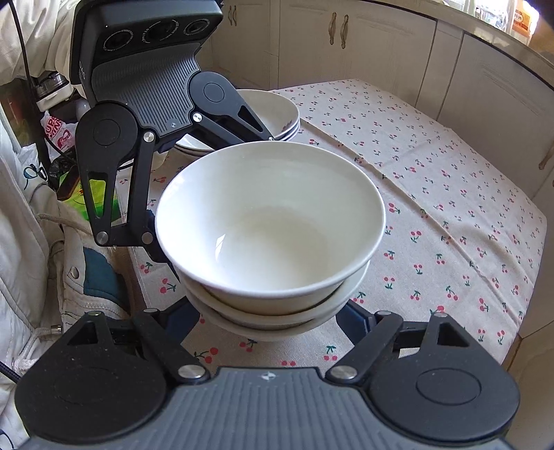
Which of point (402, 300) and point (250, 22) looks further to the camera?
point (250, 22)

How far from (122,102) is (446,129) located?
0.55m

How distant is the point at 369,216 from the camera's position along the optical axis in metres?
0.12

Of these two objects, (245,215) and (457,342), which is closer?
(457,342)

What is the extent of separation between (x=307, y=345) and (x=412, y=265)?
13.1 centimetres

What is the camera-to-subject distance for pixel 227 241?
153 millimetres

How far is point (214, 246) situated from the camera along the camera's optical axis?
0.486 feet

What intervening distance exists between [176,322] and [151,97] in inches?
5.45

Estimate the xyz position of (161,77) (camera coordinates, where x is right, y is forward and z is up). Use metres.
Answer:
(-0.073, 0.141, 0.110)

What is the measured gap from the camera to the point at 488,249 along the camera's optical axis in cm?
23.2

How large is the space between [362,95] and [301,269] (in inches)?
19.60

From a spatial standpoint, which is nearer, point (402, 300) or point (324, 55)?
point (402, 300)

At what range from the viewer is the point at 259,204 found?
0.523 ft

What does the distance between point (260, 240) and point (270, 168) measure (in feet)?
0.14

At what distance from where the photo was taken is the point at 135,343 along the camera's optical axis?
0.292 ft

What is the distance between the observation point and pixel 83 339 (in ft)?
0.23

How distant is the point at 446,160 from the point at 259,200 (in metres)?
0.36

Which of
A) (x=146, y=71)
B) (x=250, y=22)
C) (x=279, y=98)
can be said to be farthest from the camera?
(x=250, y=22)

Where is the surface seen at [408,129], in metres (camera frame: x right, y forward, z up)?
(0.254, 0.389, 0.197)

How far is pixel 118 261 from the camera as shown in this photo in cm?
23.4

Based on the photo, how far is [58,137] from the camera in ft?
3.00

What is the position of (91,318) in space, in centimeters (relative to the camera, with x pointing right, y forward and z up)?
(-6.7, 7.8, -3.1)

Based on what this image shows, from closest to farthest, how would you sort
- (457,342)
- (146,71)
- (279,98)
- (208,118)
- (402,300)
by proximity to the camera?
(457,342) → (146,71) → (208,118) → (402,300) → (279,98)
